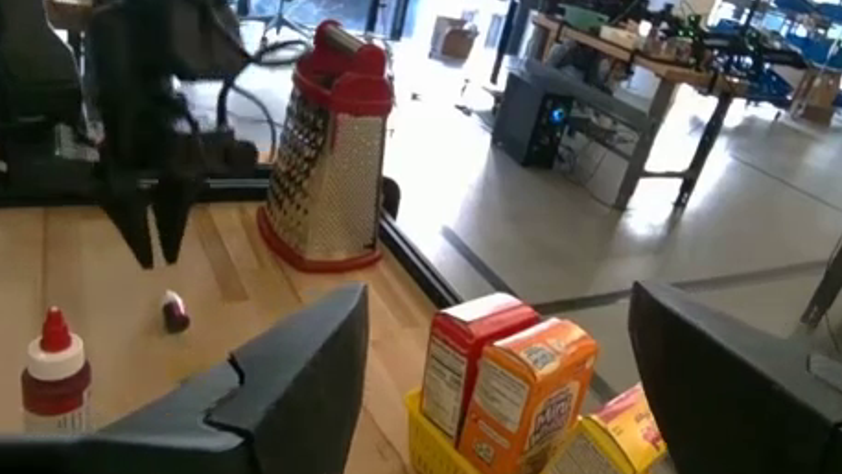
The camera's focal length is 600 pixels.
how much to nudge the hand left or right for the white label at pixel (446, 360)
Answer: left by 1.8 cm
Please estimate how far the white label at pixel (446, 360) lies ahead of the gripper tips along its pointing axis.
a. 5.3 cm
b. 24.9 cm
c. 11.5 cm
Answer: b. 24.9 cm
Side offset from my fingertips to the red-capped bottle?
a. left by 23.7 cm
b. right by 23.7 cm
Answer: a. left by 23.7 cm
Tool tip moves 45 cm along its heading. Still short of the red-capped bottle afterwards?
a. Yes
b. No
Answer: b. No
My camera shows the white label at pixel (446, 360); should I move up or down in this frame to point straight at it?
a. down
b. up
Answer: a. down
